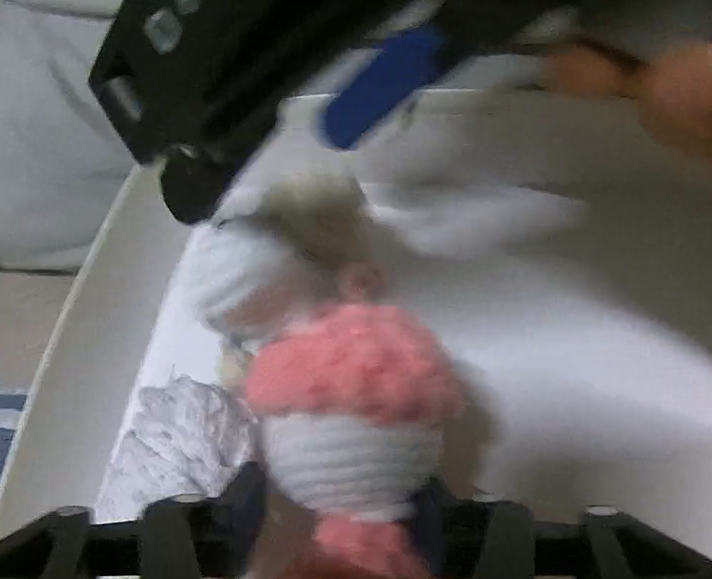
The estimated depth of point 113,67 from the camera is 0.066 m.
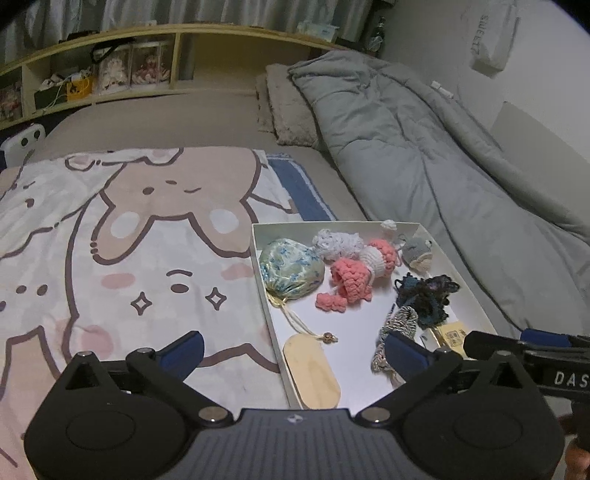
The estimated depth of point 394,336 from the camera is 0.127 m.
